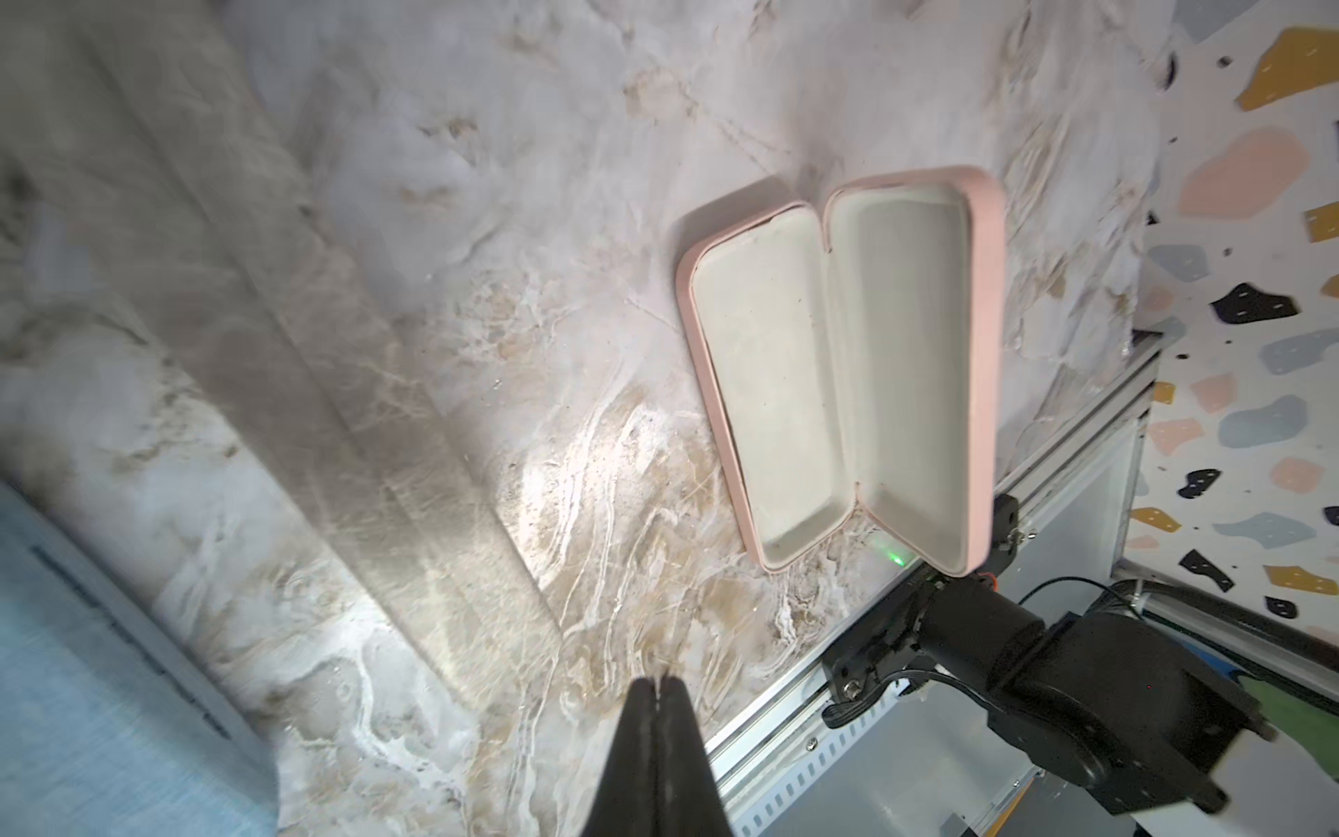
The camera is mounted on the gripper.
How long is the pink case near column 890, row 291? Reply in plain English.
My estimate is 17.0 cm.
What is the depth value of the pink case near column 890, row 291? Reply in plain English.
Depth: 18.5 cm.
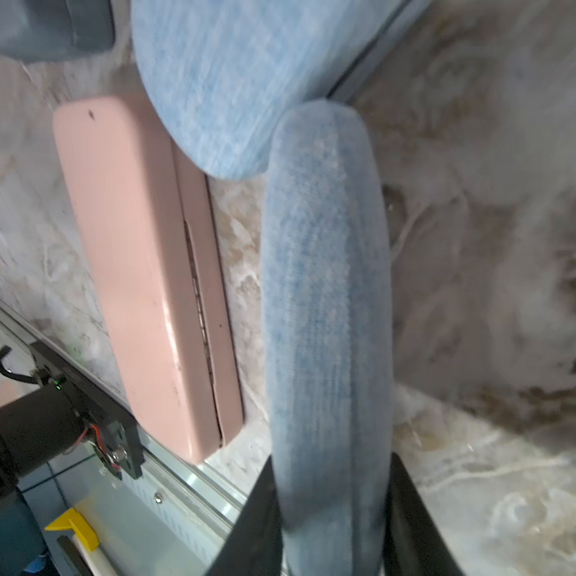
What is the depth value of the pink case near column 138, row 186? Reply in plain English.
Depth: 11.5 cm.
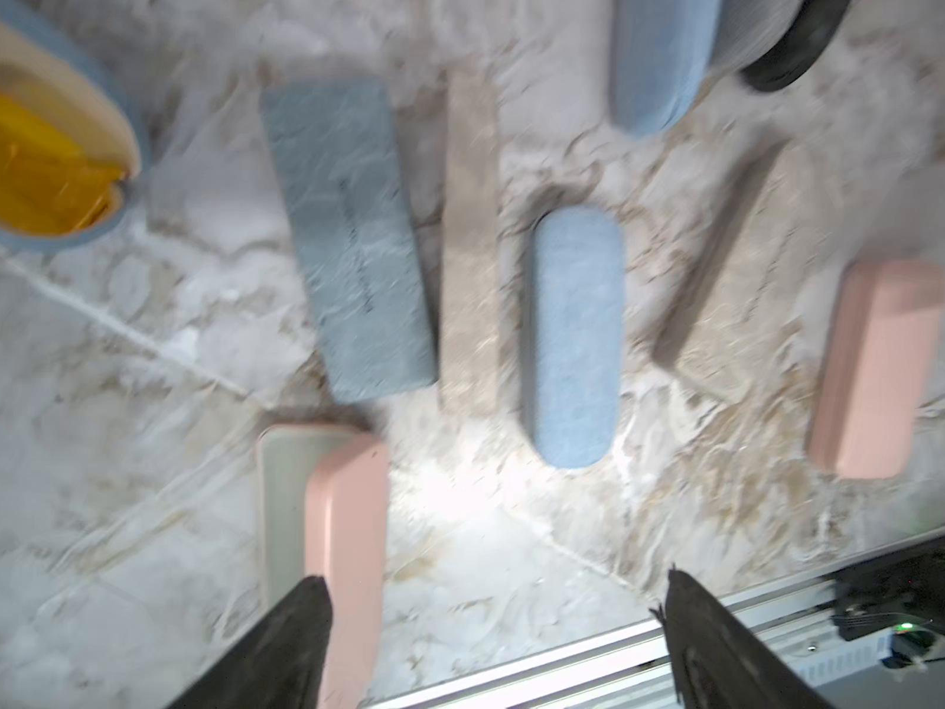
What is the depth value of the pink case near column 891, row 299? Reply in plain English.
Depth: 31.2 cm.
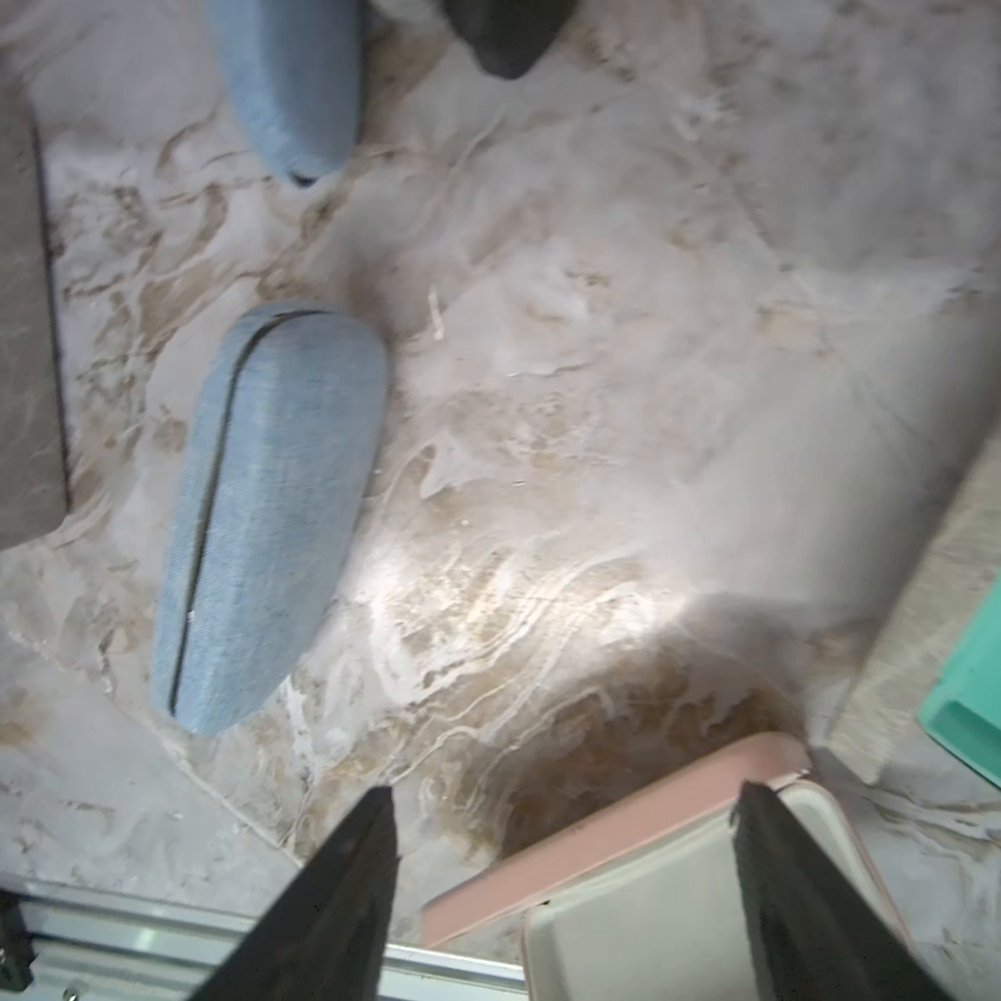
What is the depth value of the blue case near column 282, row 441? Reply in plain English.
Depth: 17.0 cm.
